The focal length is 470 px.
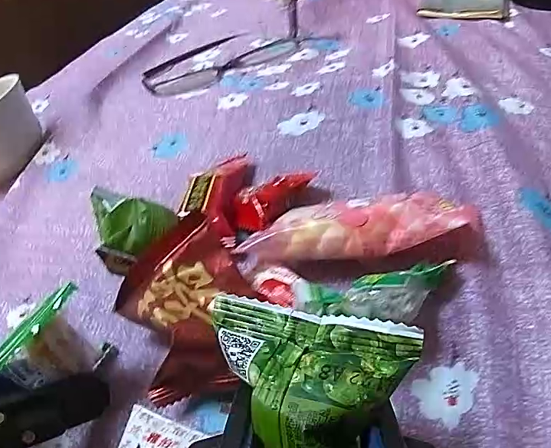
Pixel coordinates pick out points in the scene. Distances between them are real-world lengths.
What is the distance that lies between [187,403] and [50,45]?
1438 mm

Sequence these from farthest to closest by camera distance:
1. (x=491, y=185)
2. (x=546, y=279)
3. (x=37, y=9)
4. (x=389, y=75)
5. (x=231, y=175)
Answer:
(x=37, y=9), (x=389, y=75), (x=231, y=175), (x=491, y=185), (x=546, y=279)

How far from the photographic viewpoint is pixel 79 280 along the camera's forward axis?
22.4 cm

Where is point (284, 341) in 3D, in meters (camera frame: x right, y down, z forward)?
(0.002, 0.027, 0.108)

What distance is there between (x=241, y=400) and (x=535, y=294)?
11.5cm

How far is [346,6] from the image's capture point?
44.0 cm

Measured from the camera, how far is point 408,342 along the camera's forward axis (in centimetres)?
9.8

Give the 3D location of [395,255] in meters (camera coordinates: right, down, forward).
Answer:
(0.045, 0.011, 0.174)

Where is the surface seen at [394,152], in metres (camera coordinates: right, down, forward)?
(0.059, -0.037, 0.231)

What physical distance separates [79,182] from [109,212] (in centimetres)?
11.1

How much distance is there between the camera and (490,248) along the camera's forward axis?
0.569ft

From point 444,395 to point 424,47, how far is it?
0.849 feet

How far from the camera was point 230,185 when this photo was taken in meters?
0.228

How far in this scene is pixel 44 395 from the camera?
13.8cm

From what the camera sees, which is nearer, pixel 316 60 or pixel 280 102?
pixel 280 102

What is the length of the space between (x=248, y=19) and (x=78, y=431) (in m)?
0.436

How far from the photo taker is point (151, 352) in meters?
0.180

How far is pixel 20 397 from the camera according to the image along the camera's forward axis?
132mm

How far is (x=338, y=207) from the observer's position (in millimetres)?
182

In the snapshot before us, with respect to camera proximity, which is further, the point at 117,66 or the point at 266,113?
the point at 117,66

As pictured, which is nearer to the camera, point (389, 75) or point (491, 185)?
point (491, 185)

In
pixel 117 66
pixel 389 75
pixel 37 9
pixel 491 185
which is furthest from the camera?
pixel 37 9

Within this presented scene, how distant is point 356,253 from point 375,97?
0.141 m
